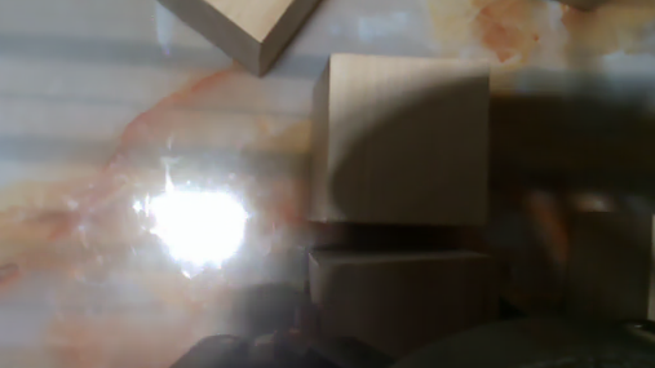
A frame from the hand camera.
Please tell me the depth of the spot at pixel (393, 97) as seen from the camera. (Unit: metres) Roughly 0.213 metres
Work out how far the spot at pixel (252, 13) is from the camera's viewpoint. (Unit: metres) Roughly 0.209 metres
Length of the straight line joining the spot at pixel (393, 97) and the spot at pixel (252, 13)? (Unit: metres) Roughly 0.059 metres
What's the depth to the spot at pixel (96, 105)? (Unit: metres) Roughly 0.257 metres
How much distance separates the camera from the spot at pixel (186, 106)? (Unit: metres) Roughly 0.262 metres
camera to the spot at pixel (275, 171) distance pls
(Unit: metres) Roughly 0.265 metres
